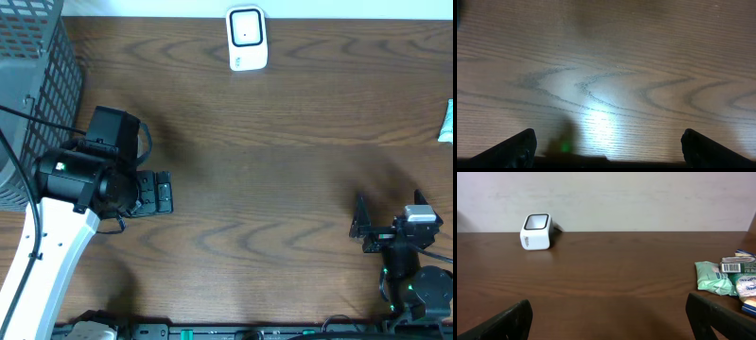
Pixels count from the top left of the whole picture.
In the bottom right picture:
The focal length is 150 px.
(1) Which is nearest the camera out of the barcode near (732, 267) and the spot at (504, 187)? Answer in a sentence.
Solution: The barcode near (732, 267) is closer.
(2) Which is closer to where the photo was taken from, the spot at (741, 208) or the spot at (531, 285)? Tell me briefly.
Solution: The spot at (531, 285), I think.
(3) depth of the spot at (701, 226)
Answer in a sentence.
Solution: It's about 57.8 cm away.
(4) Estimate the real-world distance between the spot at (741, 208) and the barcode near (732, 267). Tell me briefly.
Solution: Approximately 35.7 cm.
